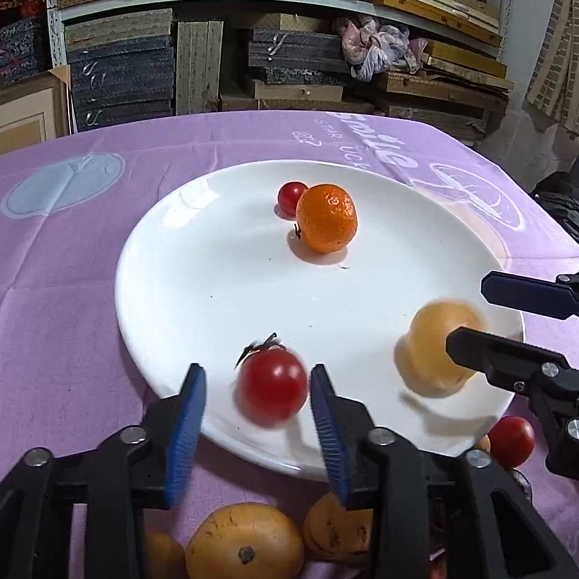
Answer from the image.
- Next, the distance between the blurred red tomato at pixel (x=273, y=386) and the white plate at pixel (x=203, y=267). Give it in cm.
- 10.9 centimetres
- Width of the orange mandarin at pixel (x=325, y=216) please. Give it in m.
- 0.042 metres
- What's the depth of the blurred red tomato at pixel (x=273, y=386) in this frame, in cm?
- 13.6 centimetres
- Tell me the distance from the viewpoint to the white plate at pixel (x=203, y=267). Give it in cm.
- 22.0 centimetres
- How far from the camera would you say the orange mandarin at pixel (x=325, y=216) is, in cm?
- 21.1 centimetres
